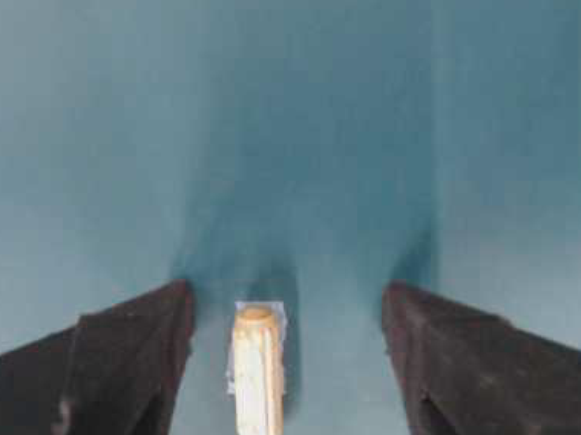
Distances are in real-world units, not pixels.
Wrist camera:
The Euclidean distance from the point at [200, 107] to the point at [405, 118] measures 3.6 centimetres.
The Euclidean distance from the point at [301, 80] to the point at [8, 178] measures 5.5 centimetres.
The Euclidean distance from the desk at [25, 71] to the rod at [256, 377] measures 6.6 centimetres.
